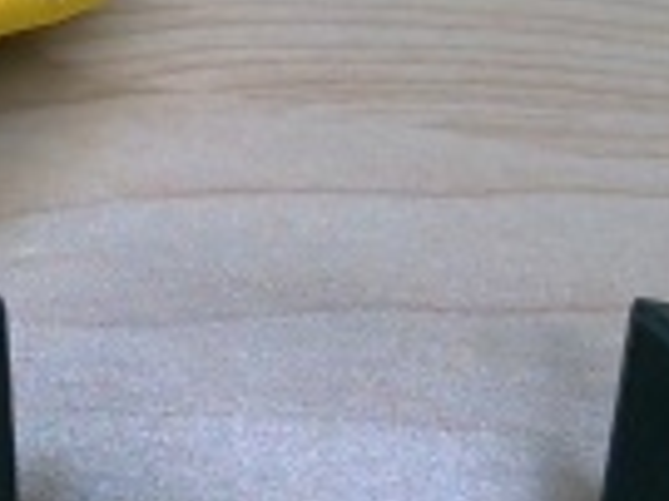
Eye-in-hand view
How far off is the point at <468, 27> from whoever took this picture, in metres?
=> approximately 0.146 m
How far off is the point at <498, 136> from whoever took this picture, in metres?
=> approximately 0.137 m
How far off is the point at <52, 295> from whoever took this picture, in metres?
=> approximately 0.118 m
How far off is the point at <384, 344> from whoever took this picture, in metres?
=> approximately 0.119 m
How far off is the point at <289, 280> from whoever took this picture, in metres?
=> approximately 0.122 m
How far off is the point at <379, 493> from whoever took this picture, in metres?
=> approximately 0.110 m
